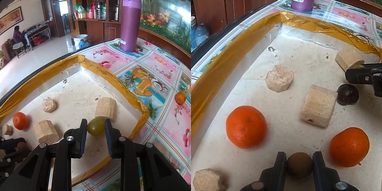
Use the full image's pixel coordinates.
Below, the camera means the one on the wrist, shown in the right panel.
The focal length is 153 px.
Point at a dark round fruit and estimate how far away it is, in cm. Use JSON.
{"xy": [347, 94], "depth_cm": 16.1}
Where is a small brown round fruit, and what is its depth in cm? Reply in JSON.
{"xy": [300, 165], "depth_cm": 10.7}
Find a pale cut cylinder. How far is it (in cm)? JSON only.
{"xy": [318, 106], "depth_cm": 12.9}
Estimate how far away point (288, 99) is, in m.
0.164
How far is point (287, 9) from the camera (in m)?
0.337
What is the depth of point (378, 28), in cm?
37.1
